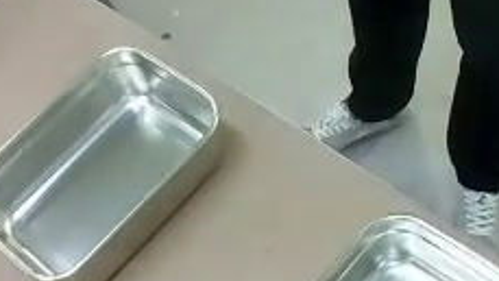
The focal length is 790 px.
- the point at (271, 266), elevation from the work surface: 0.0 centimeters
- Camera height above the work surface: 50.9 centimeters
